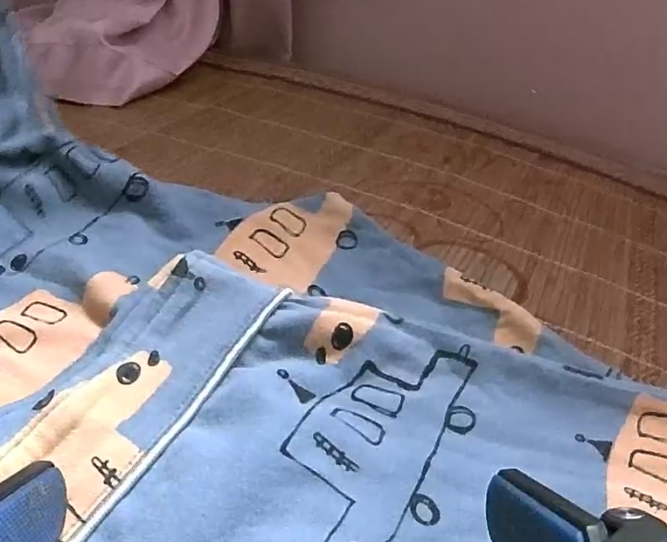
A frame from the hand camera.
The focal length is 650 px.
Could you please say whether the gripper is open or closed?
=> It is open.
How do the spot at (x=269, y=415) and the spot at (x=462, y=169) compare, which is closer to the camera?
=> the spot at (x=269, y=415)
The spot at (x=279, y=488) closer than 38cm to the lens?
=> yep
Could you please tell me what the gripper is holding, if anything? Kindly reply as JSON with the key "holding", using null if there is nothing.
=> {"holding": null}
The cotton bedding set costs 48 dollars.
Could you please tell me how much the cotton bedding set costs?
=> 48 dollars
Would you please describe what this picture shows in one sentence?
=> Blue fabric printed with cartoon vehicles lies on a brown woven mat, with some pink cloth in the background and parts of a gripper at the bottom edge.
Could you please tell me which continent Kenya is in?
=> Kenya is in Africa.
